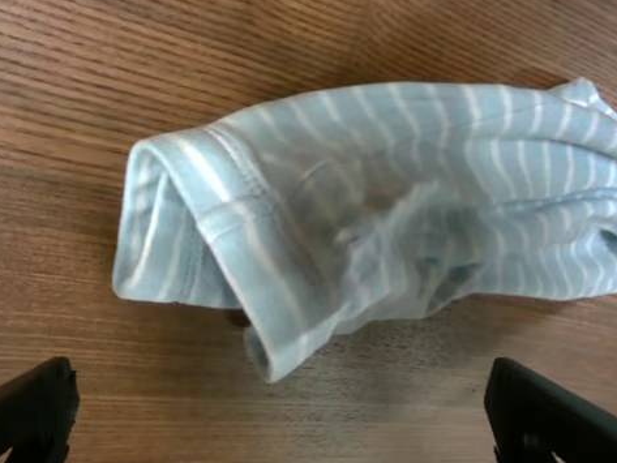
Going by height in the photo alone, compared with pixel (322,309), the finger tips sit lower.
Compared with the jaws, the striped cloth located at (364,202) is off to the right.
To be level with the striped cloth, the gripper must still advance 0.07 m.
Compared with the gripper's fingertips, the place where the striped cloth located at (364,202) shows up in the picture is higher.
